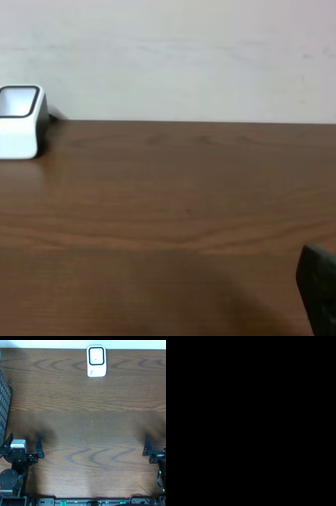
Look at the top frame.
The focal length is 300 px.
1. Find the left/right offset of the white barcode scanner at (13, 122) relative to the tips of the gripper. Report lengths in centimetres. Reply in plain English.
19.2 centimeters left, approximately.
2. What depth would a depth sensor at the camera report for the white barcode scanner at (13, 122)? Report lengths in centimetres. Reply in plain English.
I'd say 45.5 centimeters.
